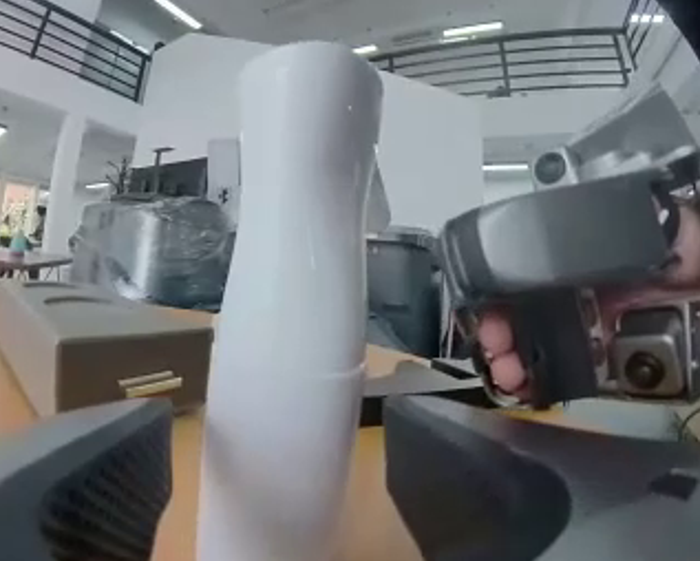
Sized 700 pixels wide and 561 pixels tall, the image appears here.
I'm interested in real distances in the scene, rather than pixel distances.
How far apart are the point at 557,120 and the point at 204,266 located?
15.929ft

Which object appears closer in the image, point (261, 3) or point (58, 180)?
point (58, 180)

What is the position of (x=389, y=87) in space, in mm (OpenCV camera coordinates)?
(442, -1826, 2900)

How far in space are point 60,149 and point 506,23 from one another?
382.88 inches

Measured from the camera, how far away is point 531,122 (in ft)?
13.653

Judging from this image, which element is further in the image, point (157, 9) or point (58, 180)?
point (157, 9)

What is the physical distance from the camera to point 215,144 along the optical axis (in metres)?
2.961

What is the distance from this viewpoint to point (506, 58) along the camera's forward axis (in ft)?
14.584

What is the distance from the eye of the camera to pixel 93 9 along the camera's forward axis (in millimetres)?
3243

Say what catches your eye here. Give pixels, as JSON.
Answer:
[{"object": "bottle", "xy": [288, 334]}]

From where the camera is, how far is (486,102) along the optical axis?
14.279ft

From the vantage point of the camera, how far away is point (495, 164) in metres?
5.319

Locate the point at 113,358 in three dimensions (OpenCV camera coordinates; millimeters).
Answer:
(-179, 67, 217)

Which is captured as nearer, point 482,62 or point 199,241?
point 199,241

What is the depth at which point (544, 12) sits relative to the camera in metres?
5.899

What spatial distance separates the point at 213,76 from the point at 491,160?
4.583m

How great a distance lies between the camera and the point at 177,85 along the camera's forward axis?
400.3 cm

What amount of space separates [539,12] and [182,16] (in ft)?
26.584
